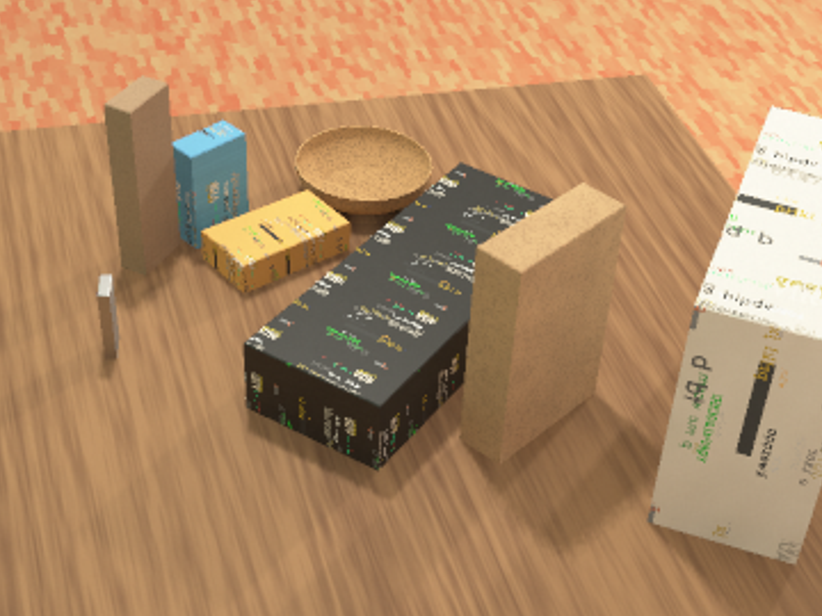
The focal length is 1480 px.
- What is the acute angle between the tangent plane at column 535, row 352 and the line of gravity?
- approx. 0°
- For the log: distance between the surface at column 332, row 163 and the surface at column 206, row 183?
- approx. 136 millimeters
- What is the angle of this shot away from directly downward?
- approx. 52°
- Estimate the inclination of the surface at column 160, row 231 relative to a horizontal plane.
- approx. 90°
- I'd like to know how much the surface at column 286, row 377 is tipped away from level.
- approx. 89°
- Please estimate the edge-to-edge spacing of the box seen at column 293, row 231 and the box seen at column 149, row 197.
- approx. 22 millimeters
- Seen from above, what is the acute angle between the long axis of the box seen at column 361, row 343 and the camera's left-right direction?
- approx. 57°
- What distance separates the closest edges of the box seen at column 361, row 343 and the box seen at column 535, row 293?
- approx. 25 millimeters
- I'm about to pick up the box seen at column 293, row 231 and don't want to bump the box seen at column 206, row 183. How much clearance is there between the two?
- approx. 11 millimeters
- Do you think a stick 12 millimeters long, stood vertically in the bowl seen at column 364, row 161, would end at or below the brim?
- yes
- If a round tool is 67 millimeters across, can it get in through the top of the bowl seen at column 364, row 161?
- yes
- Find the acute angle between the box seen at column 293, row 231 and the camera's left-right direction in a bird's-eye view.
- approx. 39°
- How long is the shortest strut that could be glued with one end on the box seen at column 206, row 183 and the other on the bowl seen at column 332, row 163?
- approx. 43 millimeters
